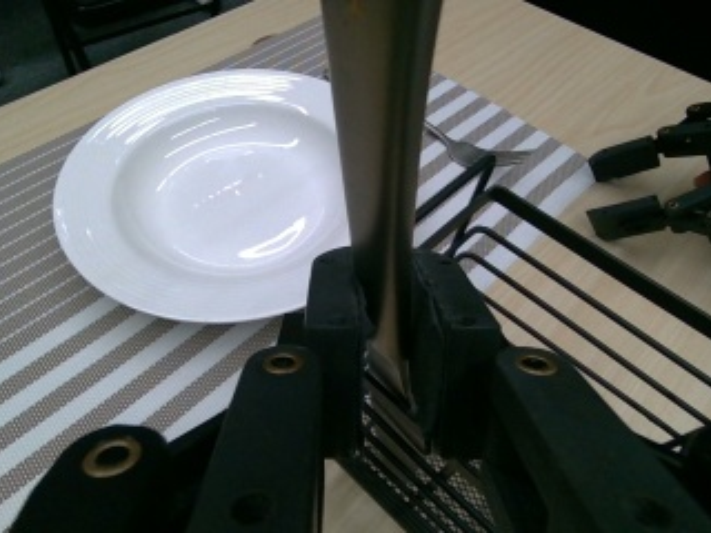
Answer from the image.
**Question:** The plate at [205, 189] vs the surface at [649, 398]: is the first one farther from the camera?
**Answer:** Yes

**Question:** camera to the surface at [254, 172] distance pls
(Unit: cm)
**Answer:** About 33 centimeters

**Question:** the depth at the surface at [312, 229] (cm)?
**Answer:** About 30 centimeters

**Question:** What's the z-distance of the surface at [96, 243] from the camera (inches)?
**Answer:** About 10 inches

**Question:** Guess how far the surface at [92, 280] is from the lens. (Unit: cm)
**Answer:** About 24 centimeters

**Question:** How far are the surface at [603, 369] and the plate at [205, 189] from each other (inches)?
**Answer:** About 10 inches

